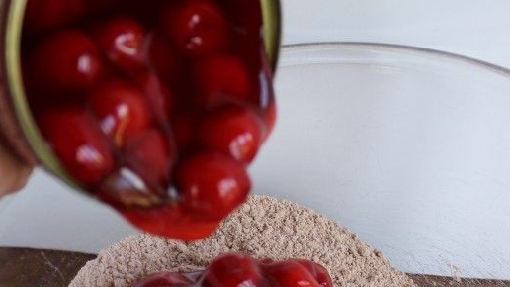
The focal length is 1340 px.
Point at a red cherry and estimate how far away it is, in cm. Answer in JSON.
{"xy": [77, 143], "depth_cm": 35.4}
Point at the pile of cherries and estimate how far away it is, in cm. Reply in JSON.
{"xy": [143, 81], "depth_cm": 37.0}
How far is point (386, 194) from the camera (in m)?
0.579
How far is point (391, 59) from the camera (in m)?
0.552
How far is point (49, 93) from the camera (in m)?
0.362
